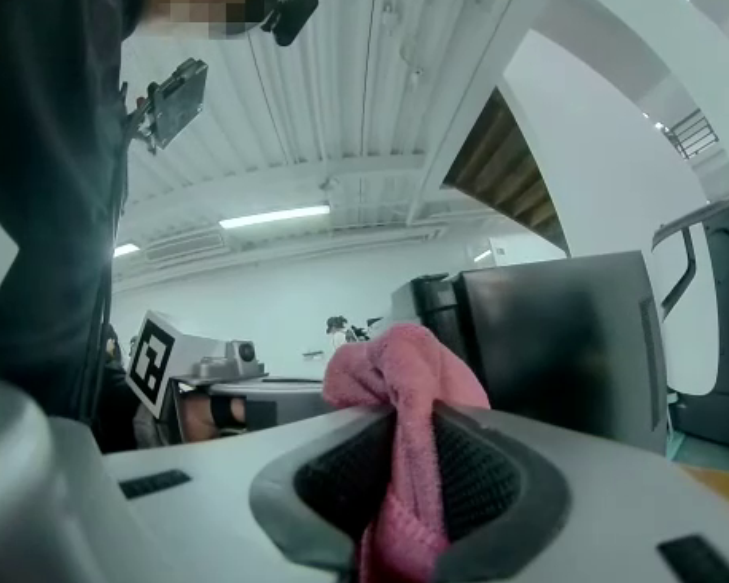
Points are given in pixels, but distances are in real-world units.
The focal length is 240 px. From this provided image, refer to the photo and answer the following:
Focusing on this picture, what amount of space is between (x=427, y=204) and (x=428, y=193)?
515mm

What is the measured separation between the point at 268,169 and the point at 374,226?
1.94 m

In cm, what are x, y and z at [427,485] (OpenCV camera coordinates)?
(2.2, 7.9, 8.0)

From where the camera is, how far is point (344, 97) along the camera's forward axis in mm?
1610

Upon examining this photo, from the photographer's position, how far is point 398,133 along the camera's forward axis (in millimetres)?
2036

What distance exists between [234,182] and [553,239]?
12.708 feet

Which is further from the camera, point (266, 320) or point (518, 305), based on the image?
point (266, 320)

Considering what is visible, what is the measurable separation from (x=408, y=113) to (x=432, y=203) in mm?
1521

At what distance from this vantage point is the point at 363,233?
3.53m

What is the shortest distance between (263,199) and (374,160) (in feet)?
4.64

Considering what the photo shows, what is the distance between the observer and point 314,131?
1.93m

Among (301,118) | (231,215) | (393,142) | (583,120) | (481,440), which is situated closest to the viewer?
(481,440)

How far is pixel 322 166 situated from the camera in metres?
2.31

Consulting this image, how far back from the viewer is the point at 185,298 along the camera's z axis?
11.921ft

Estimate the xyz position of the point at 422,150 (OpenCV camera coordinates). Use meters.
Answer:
(0.581, -1.521, 2.301)

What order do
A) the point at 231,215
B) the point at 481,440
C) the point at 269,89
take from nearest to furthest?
the point at 481,440, the point at 269,89, the point at 231,215

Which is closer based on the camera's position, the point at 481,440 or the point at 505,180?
the point at 481,440

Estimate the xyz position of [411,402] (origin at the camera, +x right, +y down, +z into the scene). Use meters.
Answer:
(0.018, 0.045, 0.092)

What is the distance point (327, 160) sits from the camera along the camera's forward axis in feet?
6.93

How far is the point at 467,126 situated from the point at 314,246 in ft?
8.25

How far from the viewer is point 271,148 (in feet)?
6.71

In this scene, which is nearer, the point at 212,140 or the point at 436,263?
the point at 212,140

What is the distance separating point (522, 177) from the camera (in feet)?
6.63
